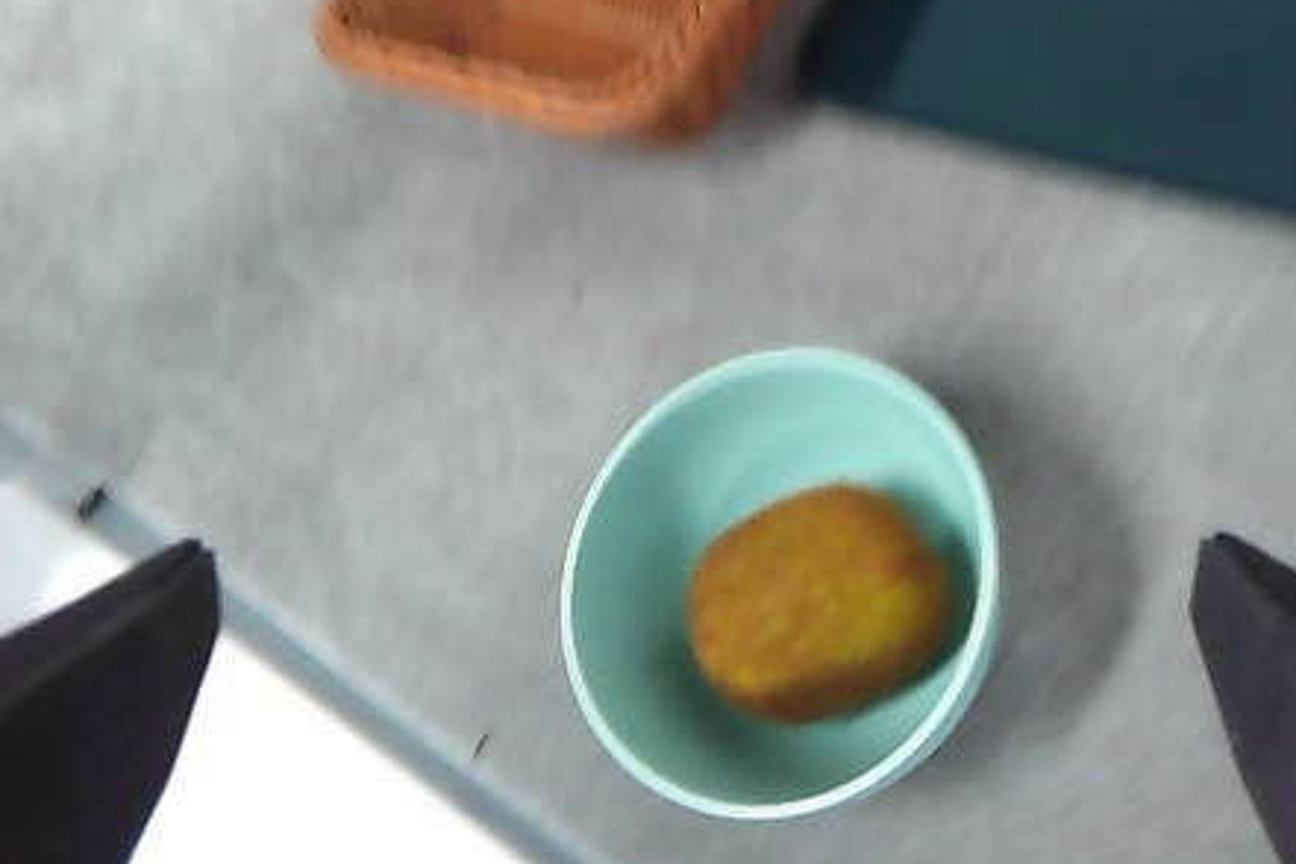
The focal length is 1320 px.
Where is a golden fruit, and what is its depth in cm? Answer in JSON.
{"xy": [821, 595], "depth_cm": 33.8}
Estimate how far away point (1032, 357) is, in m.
0.391
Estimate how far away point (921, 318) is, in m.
0.414
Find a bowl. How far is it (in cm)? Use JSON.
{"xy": [627, 633], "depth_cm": 36.6}
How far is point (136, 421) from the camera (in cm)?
55.7
